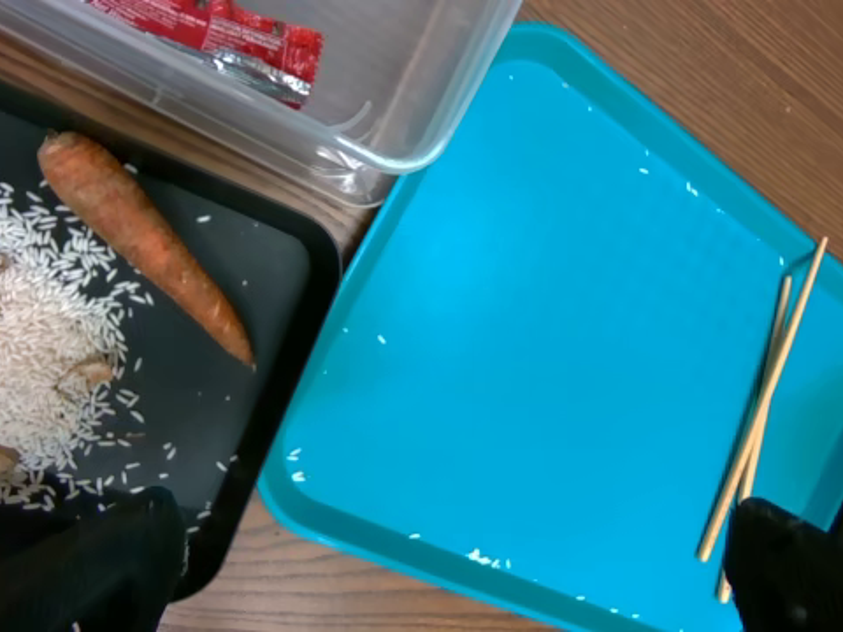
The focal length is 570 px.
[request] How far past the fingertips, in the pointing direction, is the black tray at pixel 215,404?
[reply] Close to 16.5 cm.
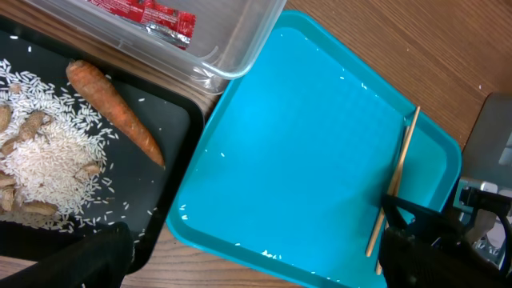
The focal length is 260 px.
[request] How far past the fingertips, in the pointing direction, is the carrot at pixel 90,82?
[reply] Close to 16.2 cm.
